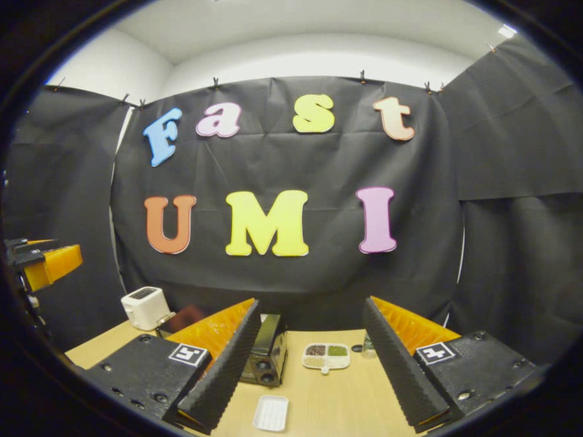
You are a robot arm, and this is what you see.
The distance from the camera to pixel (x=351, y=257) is 77 cm.
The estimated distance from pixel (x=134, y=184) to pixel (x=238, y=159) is 54 cm.
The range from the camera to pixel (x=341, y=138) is 81 cm.
